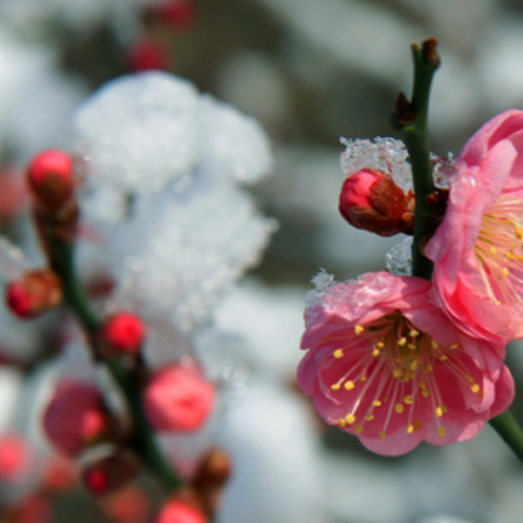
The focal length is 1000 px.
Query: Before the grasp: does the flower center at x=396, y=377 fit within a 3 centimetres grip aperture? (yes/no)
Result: yes
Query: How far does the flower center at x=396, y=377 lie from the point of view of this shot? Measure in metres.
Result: 0.117 metres
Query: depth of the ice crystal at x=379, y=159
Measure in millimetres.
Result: 111 millimetres
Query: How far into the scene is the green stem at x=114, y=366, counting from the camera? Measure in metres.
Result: 0.143 metres
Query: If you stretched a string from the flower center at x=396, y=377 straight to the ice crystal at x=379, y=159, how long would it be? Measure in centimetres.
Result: 2.6 centimetres
